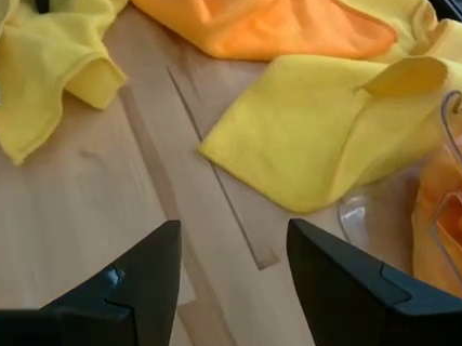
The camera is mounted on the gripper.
axial distance tip to the central orange cloth at [251, 23]	0.230 metres
end effector to the yellow towel at [331, 122] axial	0.190 metres
gripper-frame in-plane fingertip move to the central orange cloth at [251, 23]	0.024 metres to the right / 0.074 metres up
L/R of the yellow towel at [331, 122] w.r.t. gripper	right
